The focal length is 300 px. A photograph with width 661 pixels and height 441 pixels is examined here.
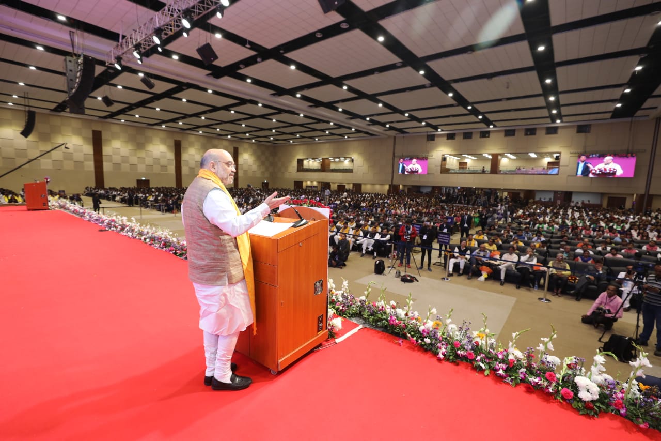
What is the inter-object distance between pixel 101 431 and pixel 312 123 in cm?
2384

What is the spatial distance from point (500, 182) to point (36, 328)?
27052mm

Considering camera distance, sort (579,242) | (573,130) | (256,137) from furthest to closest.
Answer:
1. (256,137)
2. (573,130)
3. (579,242)

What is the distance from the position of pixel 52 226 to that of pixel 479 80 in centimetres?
1668

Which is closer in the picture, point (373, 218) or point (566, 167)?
point (373, 218)

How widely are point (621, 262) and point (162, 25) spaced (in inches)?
516

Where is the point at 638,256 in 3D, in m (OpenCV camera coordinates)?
(8.27, 0.96, 7.96)

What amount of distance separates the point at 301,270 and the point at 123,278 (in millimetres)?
3716

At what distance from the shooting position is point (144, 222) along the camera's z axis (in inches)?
567

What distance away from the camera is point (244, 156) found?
119ft

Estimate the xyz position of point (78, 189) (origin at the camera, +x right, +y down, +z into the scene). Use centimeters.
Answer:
(-2111, -259, 2477)

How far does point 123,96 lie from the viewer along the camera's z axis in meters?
17.4

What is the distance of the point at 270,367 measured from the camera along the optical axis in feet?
7.80

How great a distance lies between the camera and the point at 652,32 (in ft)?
27.6

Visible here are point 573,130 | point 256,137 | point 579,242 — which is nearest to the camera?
point 579,242

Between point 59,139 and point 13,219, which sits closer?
point 13,219

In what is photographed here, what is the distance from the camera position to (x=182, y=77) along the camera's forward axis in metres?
13.6

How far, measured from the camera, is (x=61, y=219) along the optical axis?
33.4 ft

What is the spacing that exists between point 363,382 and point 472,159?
2966 cm

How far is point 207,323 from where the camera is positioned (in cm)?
208

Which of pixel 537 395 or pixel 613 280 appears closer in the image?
pixel 537 395

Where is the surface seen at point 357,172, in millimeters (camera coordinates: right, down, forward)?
(2946, -5219, 32156)

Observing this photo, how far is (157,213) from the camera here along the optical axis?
1867 cm
